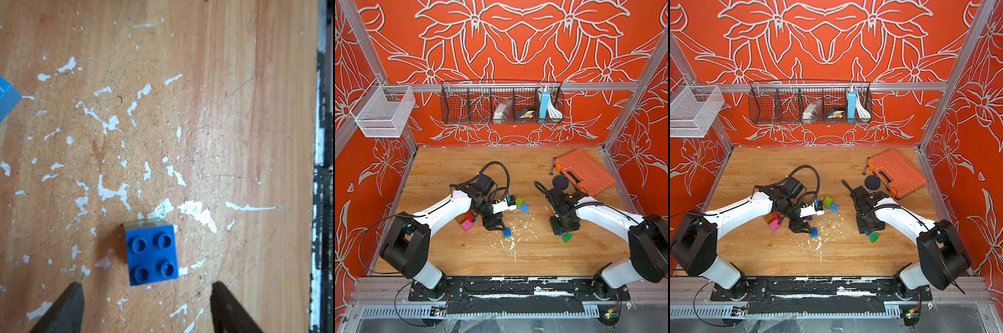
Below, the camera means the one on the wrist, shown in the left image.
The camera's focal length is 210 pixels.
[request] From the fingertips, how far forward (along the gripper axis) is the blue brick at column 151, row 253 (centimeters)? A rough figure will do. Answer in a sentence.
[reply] The approach depth from the fingertips to the blue brick at column 151, row 253 is about 3 cm.
